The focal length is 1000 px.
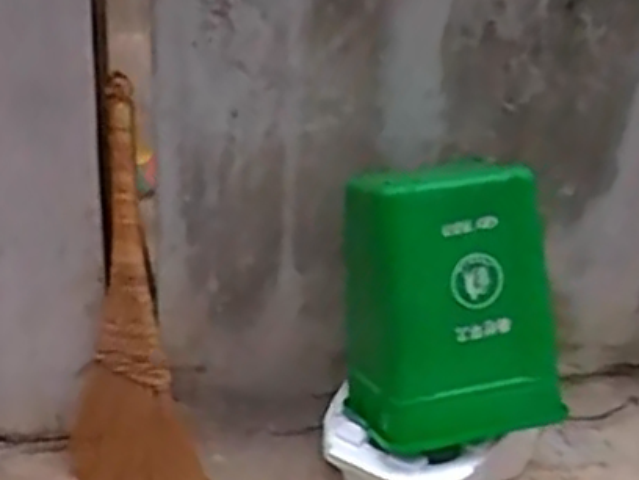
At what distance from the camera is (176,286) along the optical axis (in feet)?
6.233

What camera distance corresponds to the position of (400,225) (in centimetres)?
173.3

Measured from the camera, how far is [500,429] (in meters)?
1.751

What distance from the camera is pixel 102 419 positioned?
189.2 cm

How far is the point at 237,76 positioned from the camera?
1775 mm

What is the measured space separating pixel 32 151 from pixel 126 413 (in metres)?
0.542

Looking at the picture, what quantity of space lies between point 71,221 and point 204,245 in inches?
10.03

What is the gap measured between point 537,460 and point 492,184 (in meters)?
0.724

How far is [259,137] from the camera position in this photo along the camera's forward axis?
6.073 ft

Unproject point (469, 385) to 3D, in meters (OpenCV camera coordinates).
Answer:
(0.261, 0.254, 1.759)

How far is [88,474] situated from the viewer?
6.133ft

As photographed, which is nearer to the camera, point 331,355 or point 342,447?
point 342,447

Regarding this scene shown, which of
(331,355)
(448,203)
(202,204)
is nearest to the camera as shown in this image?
(448,203)

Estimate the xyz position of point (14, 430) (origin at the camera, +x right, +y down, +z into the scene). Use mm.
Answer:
(-588, 367, 1877)

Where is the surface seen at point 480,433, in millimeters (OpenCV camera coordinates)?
(277, 335, 1737)

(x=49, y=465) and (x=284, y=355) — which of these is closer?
(x=49, y=465)

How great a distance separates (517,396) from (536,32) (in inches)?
25.37

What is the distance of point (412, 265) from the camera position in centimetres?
175.3

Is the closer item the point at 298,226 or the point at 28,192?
the point at 28,192

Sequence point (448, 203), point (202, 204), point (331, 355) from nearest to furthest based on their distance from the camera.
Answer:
point (448, 203) → point (202, 204) → point (331, 355)

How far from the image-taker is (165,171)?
1.817m

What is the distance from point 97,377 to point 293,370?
0.444 metres

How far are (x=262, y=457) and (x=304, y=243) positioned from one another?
448mm
